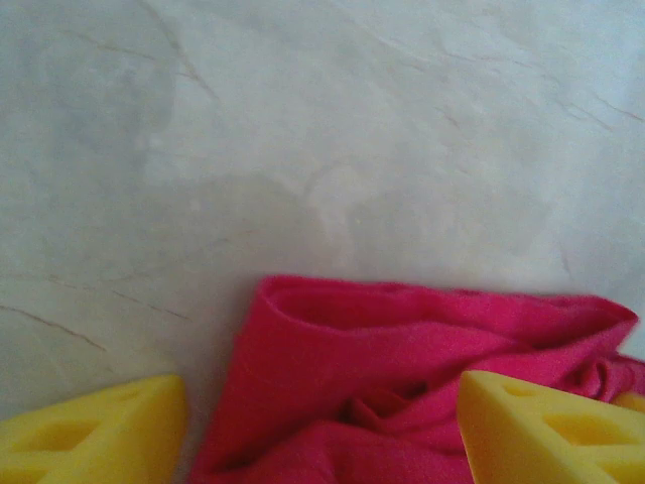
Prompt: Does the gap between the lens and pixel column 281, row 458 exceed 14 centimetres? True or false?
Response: False.

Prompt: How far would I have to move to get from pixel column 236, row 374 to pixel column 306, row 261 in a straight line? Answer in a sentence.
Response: The direct distance between pixel column 236, row 374 and pixel column 306, row 261 works out to 3.0 centimetres.

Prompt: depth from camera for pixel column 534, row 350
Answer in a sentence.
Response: The picture puts pixel column 534, row 350 at a depth of 14.1 centimetres.

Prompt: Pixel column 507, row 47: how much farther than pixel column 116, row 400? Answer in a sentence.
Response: The camera's distance to pixel column 507, row 47 is greater than its distance to pixel column 116, row 400 by 2.8 centimetres.

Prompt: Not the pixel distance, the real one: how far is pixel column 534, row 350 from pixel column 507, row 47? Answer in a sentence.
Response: As the crow flies, pixel column 534, row 350 to pixel column 507, row 47 is 10.1 centimetres.

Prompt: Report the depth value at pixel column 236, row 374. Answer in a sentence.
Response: Measured from the camera, pixel column 236, row 374 is 8.8 centimetres away.

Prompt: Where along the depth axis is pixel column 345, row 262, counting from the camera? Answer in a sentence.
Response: The depth of pixel column 345, row 262 is 10.2 centimetres.

